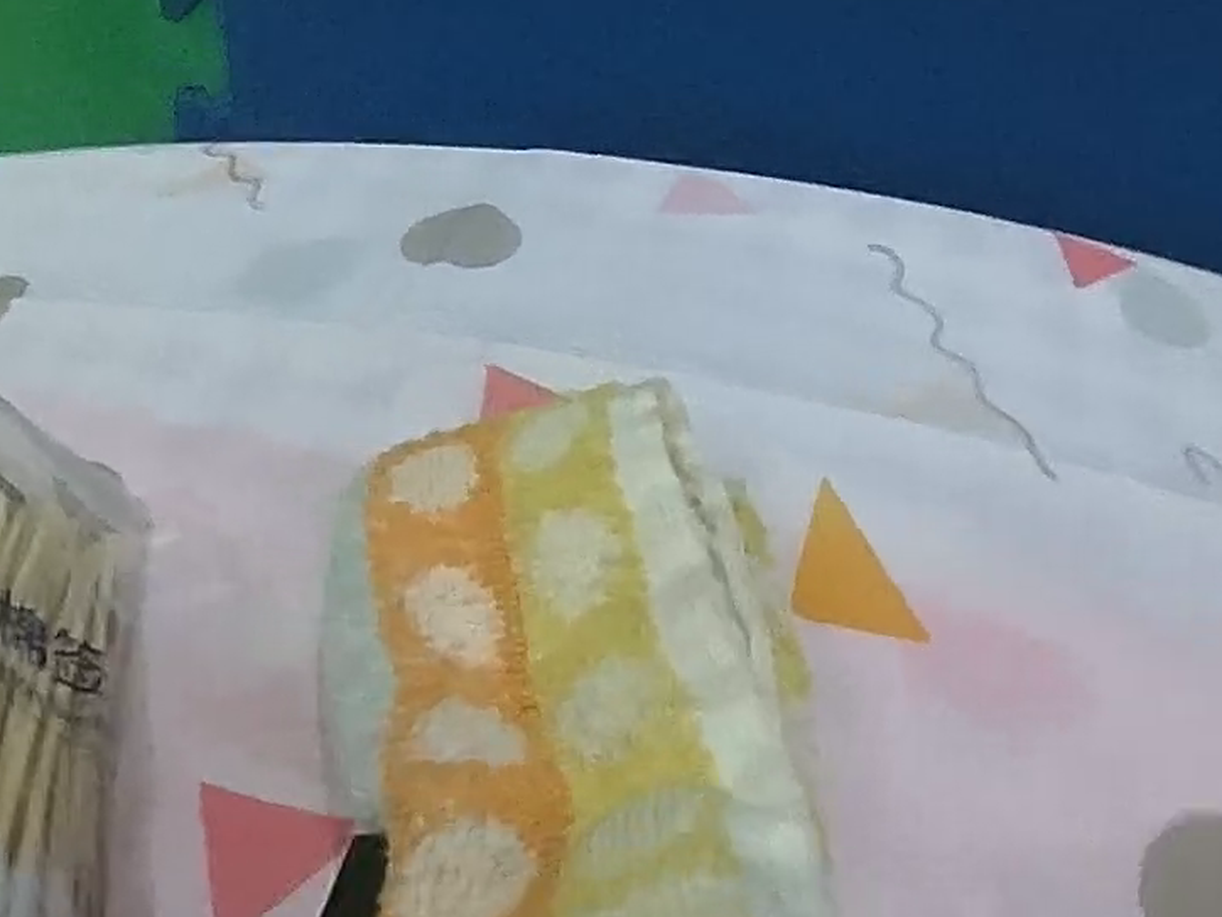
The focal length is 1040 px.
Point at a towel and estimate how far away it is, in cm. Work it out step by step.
Pixel: (566, 674)
Opposite edges: (390, 841), (805, 784)
Apparent size = sqrt((805 - 390)**2 + (841 - 784)**2) = 419 px
Actual size ~ 4.5 cm
Distance = focal length * actual size / apparent size = 1040 * 4.5 / 419 = 11.2 cm
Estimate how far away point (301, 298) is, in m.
0.24
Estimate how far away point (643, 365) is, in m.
0.22
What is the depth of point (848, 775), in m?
0.15
